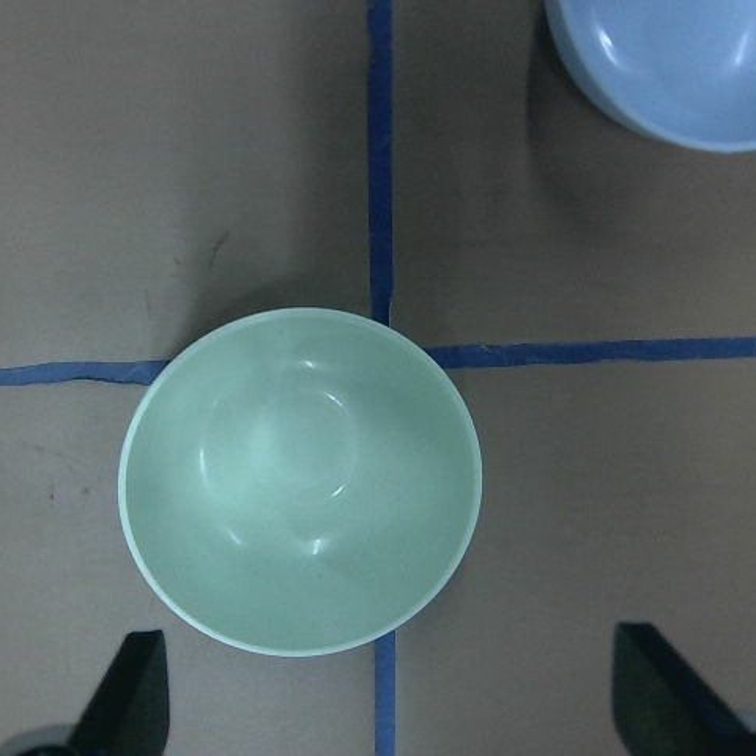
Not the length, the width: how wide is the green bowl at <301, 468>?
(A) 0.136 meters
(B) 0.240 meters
A
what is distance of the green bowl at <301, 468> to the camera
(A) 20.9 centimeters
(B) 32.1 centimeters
B
